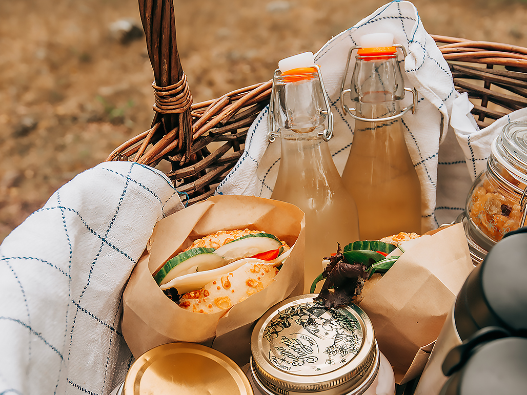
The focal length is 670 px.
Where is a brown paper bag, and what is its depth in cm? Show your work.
Location: (217, 327)
Endpoints: (126, 342), (298, 210)
Size in pixels = √((298 − 126)² + (342 − 210)²) = 217 px
Physical size ≈ 14.5 cm
Depth = focal length × physical size / size in pixels = 670 × 14.5 / 217 = 44.8 cm
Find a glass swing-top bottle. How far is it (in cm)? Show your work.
Location: (310, 160)
Endpoints: (291, 57), (320, 271)
Size in pixels = √((320 − 291)² + (271 − 57)²) = 216 px
Physical size ≈ 17.0 cm
Depth = focal length × physical size / size in pixels = 670 × 17.0 / 216 = 52.7 cm
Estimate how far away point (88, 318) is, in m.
0.429
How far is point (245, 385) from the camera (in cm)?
41.6
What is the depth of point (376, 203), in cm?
56.9
